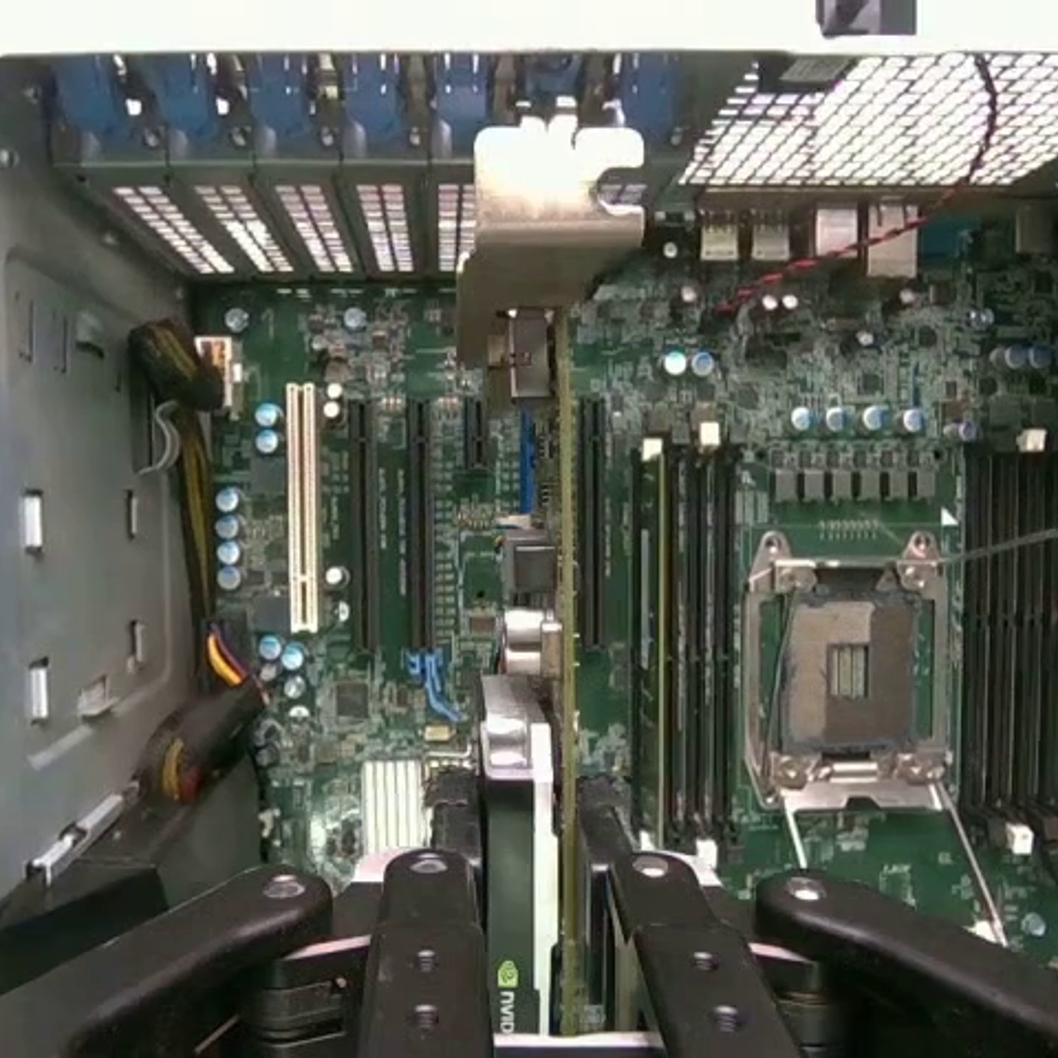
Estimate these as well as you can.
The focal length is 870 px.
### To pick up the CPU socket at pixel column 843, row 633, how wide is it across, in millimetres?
Close to 77 millimetres.

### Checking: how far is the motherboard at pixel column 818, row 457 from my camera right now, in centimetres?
Approximately 31.8 centimetres.

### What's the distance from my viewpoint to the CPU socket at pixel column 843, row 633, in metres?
The CPU socket at pixel column 843, row 633 sits about 0.319 metres away.

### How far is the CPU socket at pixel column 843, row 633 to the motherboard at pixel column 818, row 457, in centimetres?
Estimated: 6.6 centimetres.

